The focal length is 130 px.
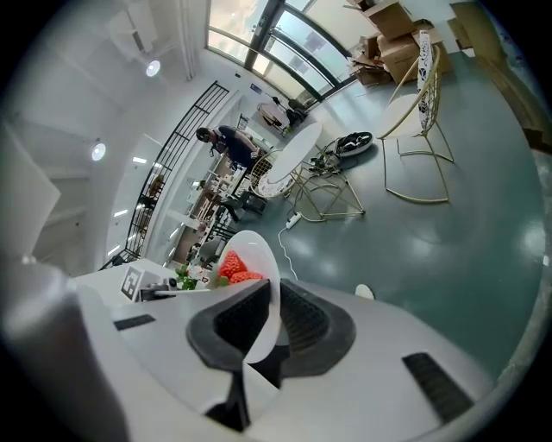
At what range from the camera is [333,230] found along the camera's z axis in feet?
3.471

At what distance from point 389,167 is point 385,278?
854 mm

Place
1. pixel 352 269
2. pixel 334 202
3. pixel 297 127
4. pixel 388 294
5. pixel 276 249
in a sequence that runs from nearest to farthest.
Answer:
pixel 388 294
pixel 352 269
pixel 334 202
pixel 276 249
pixel 297 127

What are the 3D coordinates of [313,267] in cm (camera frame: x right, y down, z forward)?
(32.1, 42.2, 104.5)

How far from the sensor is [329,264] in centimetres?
93.2

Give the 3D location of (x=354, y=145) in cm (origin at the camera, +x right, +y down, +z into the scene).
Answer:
(79.6, -73.1, 111.4)

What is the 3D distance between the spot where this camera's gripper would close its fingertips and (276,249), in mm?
1550

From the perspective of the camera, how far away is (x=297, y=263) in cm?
121.0

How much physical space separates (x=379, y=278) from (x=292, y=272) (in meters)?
0.772

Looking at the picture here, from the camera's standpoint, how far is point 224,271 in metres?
0.182

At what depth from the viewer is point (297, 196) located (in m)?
1.802

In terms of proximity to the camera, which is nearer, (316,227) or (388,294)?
(388,294)

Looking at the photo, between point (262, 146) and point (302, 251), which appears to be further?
point (262, 146)

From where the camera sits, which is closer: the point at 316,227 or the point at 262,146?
the point at 316,227

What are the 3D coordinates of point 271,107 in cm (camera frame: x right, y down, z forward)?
(-14.7, -366.0, 359.5)

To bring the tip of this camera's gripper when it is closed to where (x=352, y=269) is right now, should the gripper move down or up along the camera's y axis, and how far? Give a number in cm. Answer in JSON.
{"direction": "down", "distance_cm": 29.9}

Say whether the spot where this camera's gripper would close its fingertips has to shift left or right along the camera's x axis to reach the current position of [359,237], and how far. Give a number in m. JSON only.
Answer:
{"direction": "right", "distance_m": 0.603}

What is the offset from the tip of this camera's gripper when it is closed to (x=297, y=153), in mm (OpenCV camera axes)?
(133, -416, 584)

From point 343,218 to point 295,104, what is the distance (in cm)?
445.2

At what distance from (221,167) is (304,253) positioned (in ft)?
18.277

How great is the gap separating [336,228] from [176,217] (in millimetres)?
5290

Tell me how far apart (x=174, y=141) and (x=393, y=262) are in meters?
6.137

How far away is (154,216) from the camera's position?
396.3 centimetres

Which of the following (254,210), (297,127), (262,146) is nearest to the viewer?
(262,146)

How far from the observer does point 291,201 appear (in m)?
1.865

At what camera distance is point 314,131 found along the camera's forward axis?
65.1 cm

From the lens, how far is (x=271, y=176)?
89.4 cm
